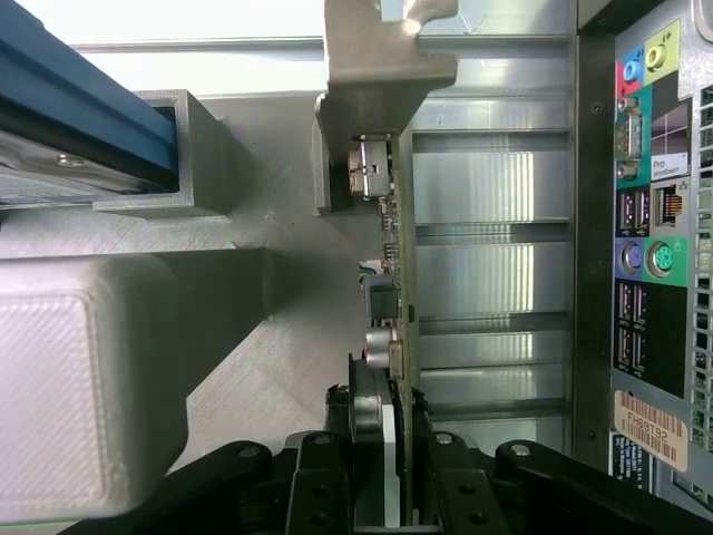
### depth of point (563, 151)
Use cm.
18.9

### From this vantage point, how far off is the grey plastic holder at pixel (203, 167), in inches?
5.9

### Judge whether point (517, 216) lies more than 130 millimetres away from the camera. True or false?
true

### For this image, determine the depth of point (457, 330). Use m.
0.195

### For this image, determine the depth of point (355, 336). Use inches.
7.4

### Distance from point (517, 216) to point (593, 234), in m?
0.031

